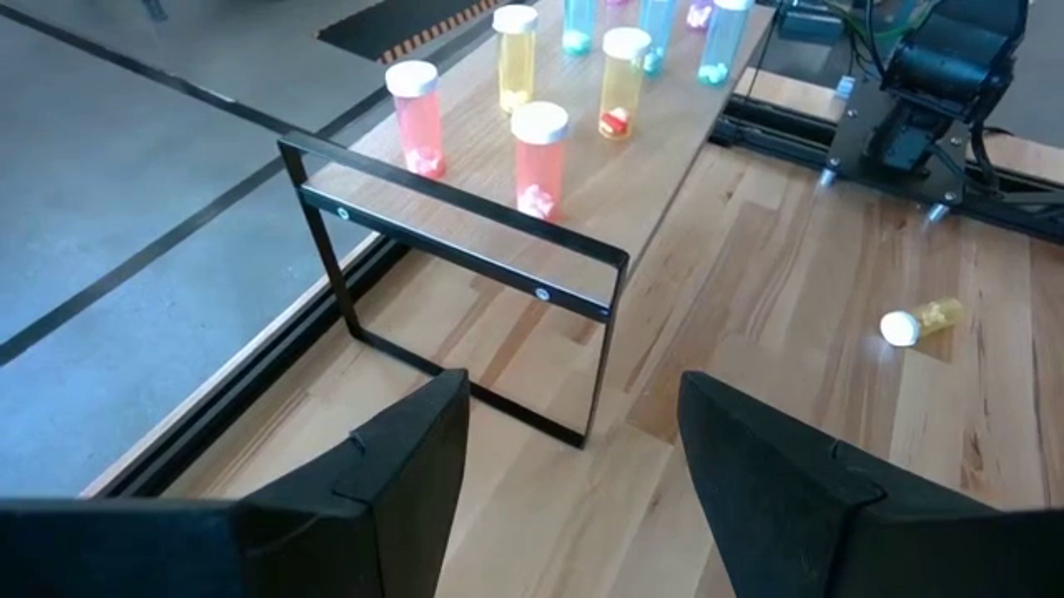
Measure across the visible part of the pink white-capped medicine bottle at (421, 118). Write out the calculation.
Actual size ≈ 2.3 cm
Edge pixels: (397, 120), (438, 117)
Size in the image = √((438 − 397)² + (120 − 117)²) = 41 px
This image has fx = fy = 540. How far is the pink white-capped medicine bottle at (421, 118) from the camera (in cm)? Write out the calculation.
Distance from the camera = focal length × actual size ÷ size in the image = 540 × 2.3 ÷ 41 = 30.3 cm
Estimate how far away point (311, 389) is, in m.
0.394
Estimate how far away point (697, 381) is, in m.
0.100
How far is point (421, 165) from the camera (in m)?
0.316
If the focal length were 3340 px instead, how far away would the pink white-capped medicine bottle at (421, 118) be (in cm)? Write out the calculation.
Distance from the camera = focal length × actual size ÷ size in the image = 3340 × 2.3 ÷ 41 = 187.4 cm
